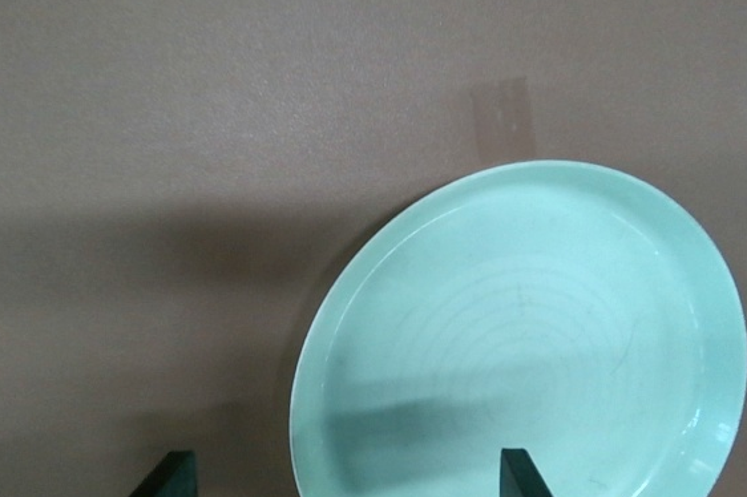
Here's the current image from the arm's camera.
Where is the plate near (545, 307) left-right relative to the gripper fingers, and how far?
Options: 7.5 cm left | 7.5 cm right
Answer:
7.5 cm right
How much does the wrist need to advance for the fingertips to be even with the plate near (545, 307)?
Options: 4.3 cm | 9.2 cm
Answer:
4.3 cm
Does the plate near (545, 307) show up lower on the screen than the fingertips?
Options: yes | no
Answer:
no
